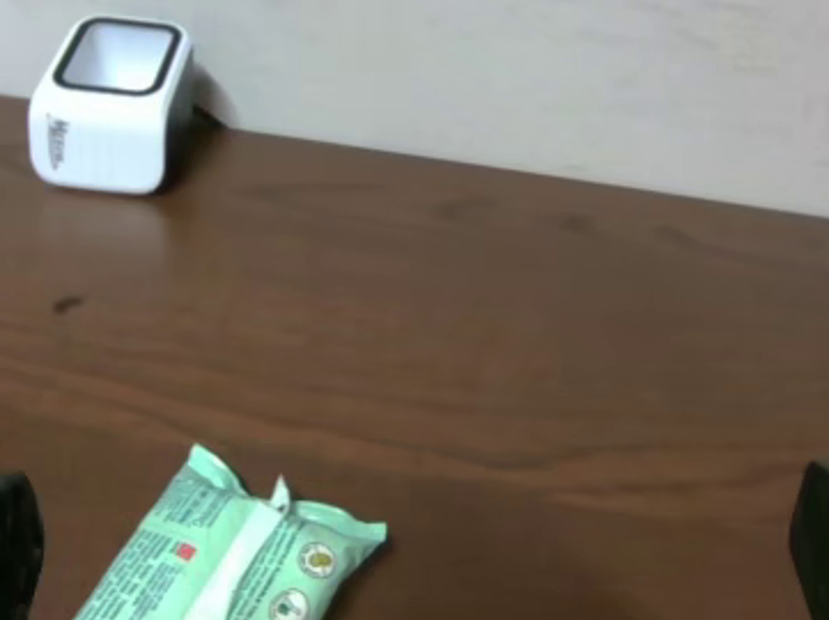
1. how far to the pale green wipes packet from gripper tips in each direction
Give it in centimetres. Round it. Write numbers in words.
Left by six centimetres, down by twelve centimetres, forward by ten centimetres
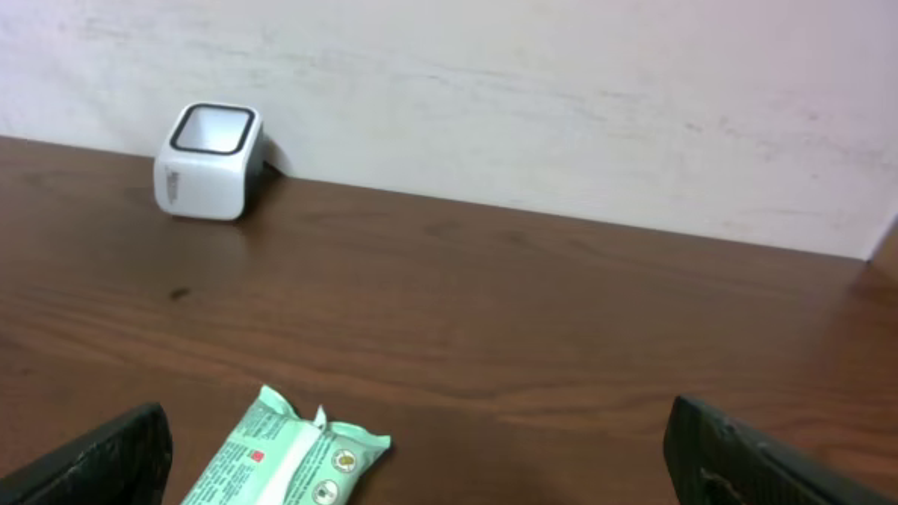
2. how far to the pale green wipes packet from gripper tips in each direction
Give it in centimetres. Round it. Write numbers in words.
Left by six centimetres, down by twelve centimetres, forward by ten centimetres
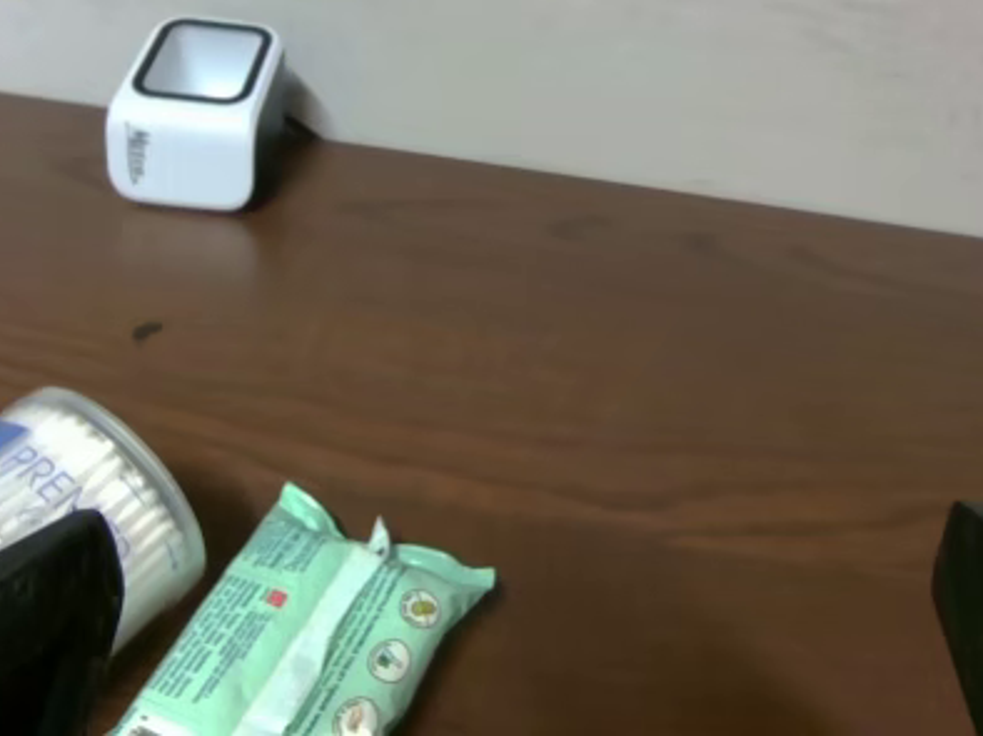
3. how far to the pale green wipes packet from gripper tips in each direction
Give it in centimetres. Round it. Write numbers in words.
Left by six centimetres, down by twelve centimetres, forward by ten centimetres
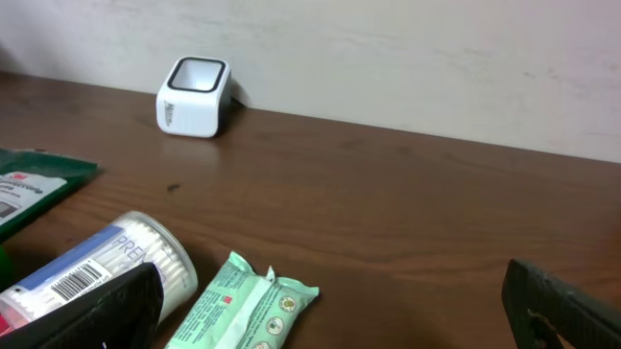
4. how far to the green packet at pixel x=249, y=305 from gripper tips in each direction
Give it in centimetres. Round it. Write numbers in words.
Left by six centimetres, down by twelve centimetres, forward by eleven centimetres
